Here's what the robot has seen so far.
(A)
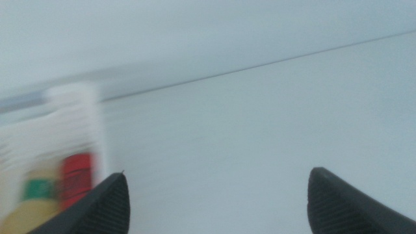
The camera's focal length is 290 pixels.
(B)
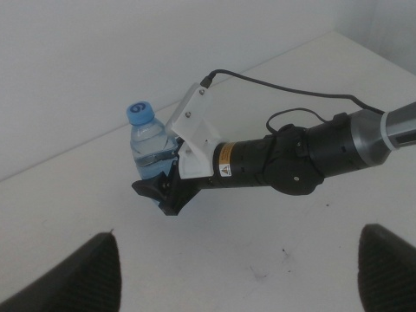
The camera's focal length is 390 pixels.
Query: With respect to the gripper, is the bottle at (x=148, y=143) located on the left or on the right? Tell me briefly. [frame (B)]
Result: Left, no doubt.
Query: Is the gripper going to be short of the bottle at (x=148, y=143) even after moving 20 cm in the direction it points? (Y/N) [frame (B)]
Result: Y.
